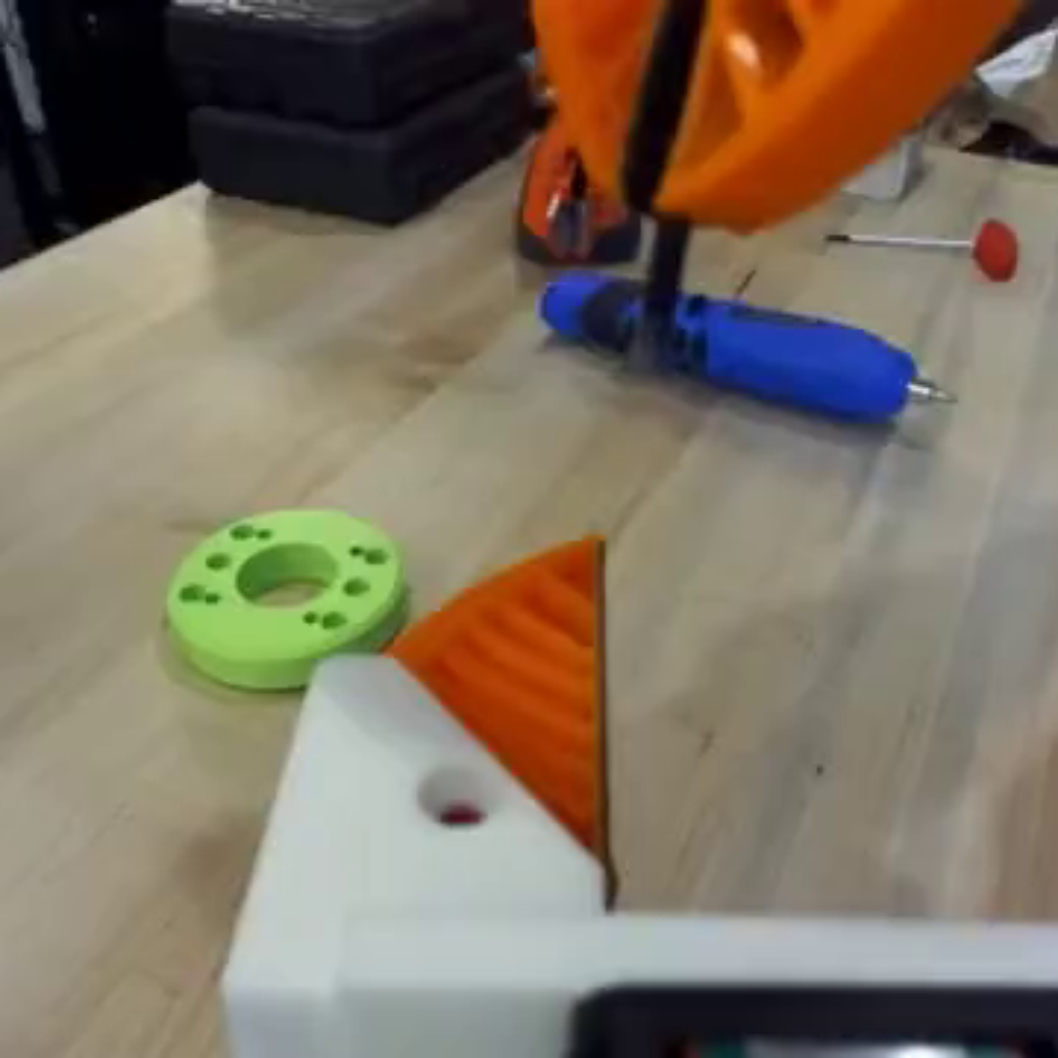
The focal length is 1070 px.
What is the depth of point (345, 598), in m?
0.400
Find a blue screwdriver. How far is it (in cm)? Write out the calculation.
Pixel: (803, 362)
Edges: (542, 297), (953, 399)
Apparent size = √((953 − 542)² + (399 − 297)²) = 423 px
Real size ≈ 22.7 cm
Distance from the camera = focal length × real size ÷ apparent size = 1070 × 22.7 ÷ 423 = 57.4 cm
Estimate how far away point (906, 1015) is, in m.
0.102
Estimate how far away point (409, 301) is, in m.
0.648
